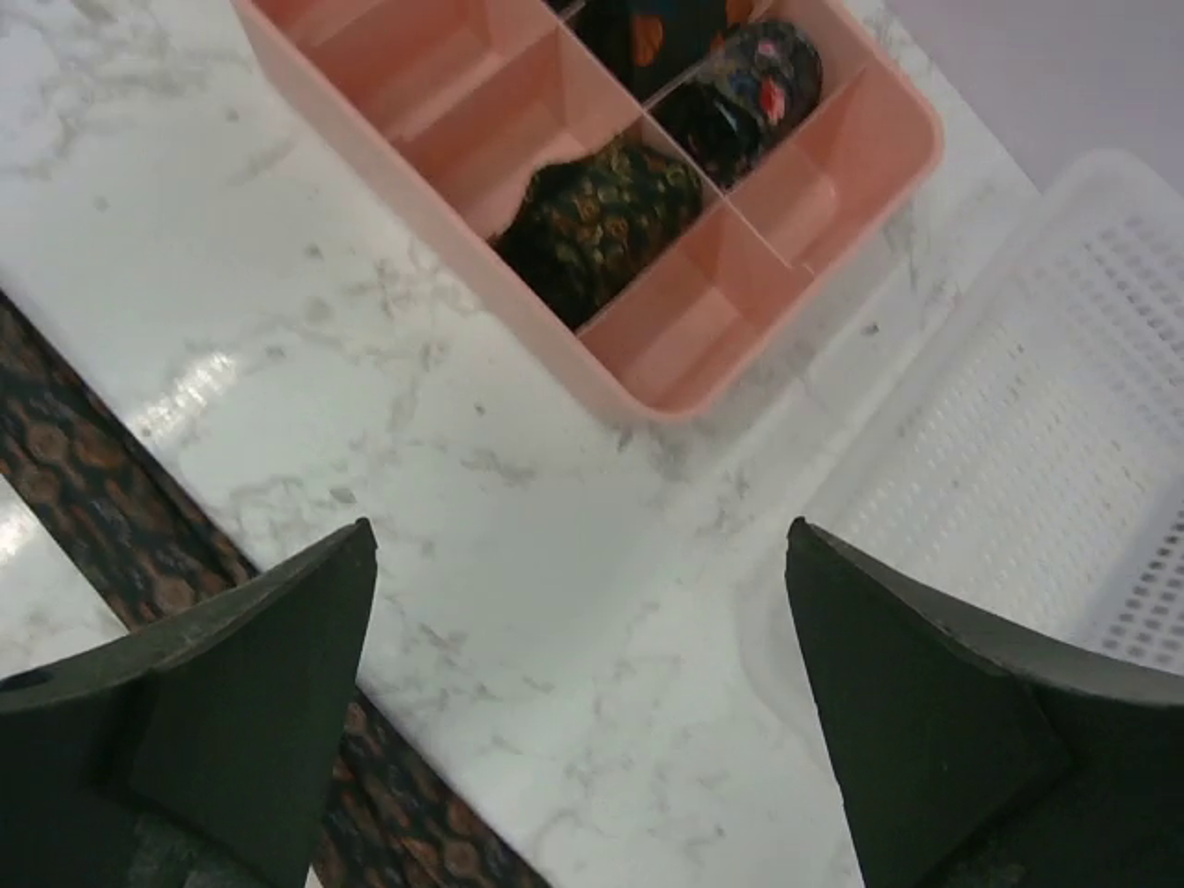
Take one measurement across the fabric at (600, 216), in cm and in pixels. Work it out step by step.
Real size ≈ 6.6 cm
Endpoints: (550, 165), (647, 265)
Apparent size = √((647 - 550)² + (265 - 165)²) = 139 px
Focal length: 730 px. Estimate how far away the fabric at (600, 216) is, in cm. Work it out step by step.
Distance = focal length × real size / apparent size = 730 × 6.6 / 139 = 34.7 cm
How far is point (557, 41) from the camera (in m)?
0.358
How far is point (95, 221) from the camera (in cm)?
34.8
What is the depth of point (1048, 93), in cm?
45.6
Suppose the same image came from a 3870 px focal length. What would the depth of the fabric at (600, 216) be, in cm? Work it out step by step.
Distance = focal length × real size / apparent size = 3870 × 6.6 / 139 = 183.8 cm
